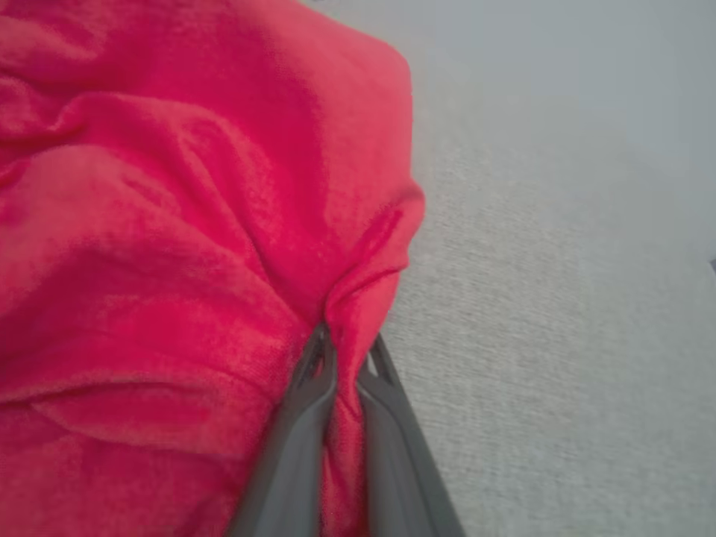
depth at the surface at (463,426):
12.3 centimeters.
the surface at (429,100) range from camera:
25.1 centimeters.
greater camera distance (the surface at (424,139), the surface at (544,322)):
The surface at (424,139).
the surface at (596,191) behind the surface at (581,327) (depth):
8.0 centimeters.
